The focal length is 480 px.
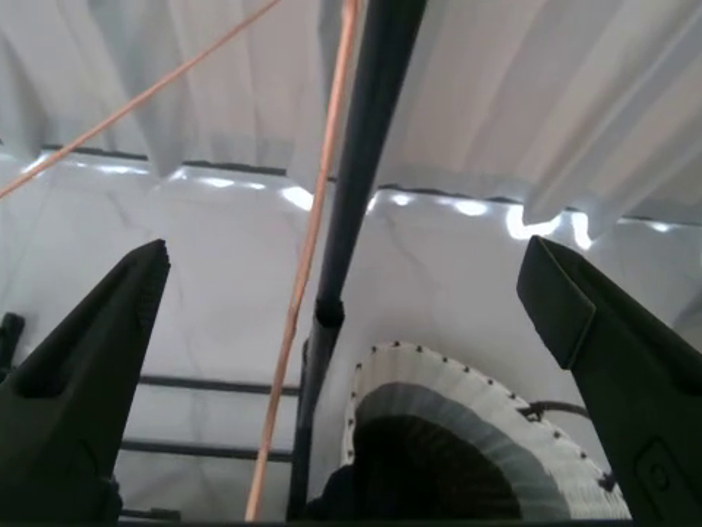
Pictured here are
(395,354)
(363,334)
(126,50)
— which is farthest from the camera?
(363,334)

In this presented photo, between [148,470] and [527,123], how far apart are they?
3.759 feet

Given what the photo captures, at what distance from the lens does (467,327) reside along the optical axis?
121.9 cm

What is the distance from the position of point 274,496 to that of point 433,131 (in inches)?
35.71

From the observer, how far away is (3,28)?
985 millimetres

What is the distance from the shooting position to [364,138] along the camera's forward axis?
0.832 ft

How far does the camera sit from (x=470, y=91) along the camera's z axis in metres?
1.040

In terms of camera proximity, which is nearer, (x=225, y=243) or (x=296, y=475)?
(x=296, y=475)

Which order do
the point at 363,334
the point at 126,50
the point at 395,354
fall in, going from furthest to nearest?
the point at 363,334 > the point at 126,50 > the point at 395,354

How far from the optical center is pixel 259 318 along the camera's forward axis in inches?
45.65

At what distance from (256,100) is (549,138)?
70.5 cm

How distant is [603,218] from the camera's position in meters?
1.316

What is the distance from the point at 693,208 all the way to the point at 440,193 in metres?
0.680

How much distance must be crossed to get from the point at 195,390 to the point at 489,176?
92.4 centimetres

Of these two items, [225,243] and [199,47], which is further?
[225,243]

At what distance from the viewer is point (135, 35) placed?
37.98 inches

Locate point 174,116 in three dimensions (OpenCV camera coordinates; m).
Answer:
(-0.449, -0.373, 1.164)

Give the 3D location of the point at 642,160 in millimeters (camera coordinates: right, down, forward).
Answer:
(668, -237, 1142)

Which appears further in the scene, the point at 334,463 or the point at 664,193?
the point at 664,193

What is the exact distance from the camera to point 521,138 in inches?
45.93

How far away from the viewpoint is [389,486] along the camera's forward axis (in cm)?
64.3

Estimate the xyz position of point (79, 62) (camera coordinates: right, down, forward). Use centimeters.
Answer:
(-64.4, -47.8, 106.2)

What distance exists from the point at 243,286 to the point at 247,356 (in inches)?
7.21
